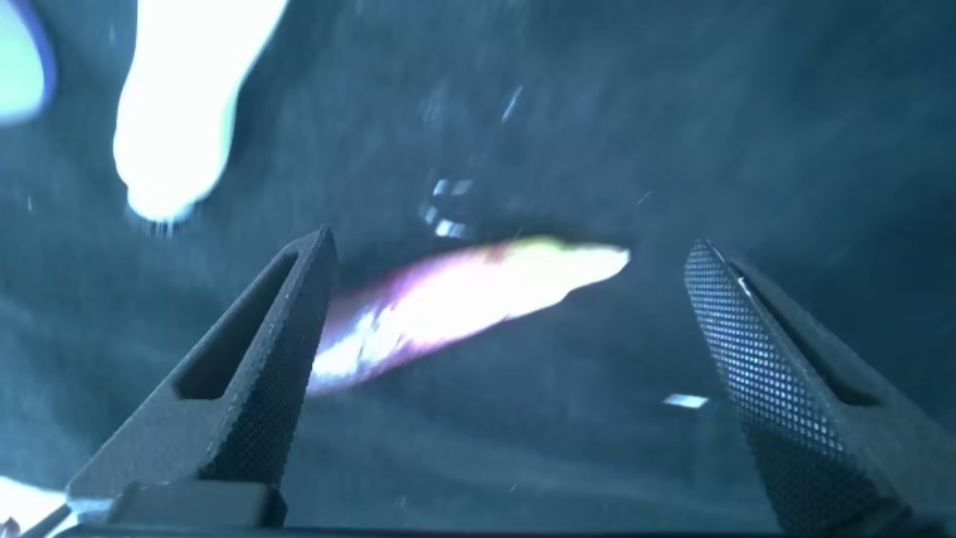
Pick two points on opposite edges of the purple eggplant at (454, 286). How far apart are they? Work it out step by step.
Actual size: about 3.5 cm
Edge pixels: (442, 254), (473, 333)
Size in the image = sqrt((473 - 442)^2 + (333 - 254)^2) = 85 px
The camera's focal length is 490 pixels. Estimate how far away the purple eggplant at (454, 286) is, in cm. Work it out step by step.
Depth = focal length * actual size / size in the image = 490 * 3.5 / 85 = 20.2 cm
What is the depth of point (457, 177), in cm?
19.6
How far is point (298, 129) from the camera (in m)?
0.206
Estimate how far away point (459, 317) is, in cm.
19.0
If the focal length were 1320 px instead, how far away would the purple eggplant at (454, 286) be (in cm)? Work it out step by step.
Depth = focal length * actual size / size in the image = 1320 * 3.5 / 85 = 54.4 cm
